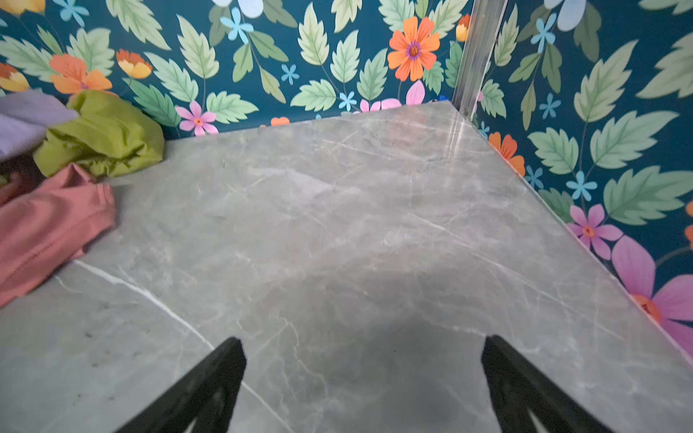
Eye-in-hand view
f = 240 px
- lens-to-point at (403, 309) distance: 8.1 inches
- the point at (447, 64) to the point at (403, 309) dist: 15.6 inches
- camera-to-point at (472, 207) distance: 10.8 inches
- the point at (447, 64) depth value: 16.4 inches
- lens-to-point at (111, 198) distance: 11.3 inches
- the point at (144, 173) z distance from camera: 13.2 inches
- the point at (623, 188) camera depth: 9.9 inches
